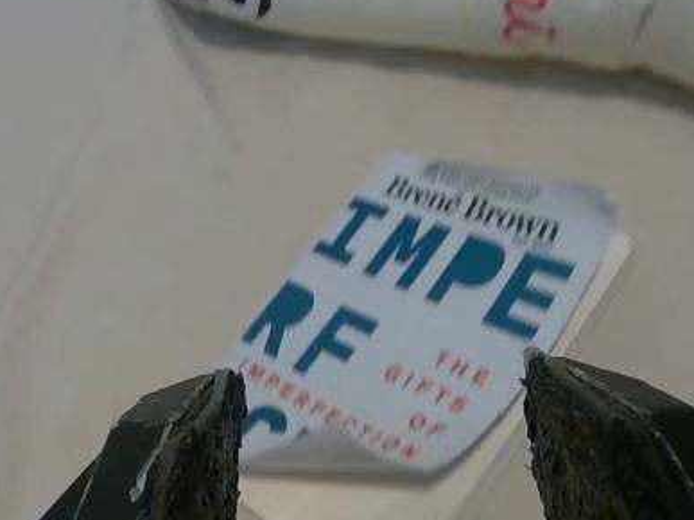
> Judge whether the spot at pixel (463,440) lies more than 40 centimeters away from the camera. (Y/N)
N
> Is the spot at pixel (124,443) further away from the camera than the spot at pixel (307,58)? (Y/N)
N
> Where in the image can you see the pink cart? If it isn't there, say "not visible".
not visible
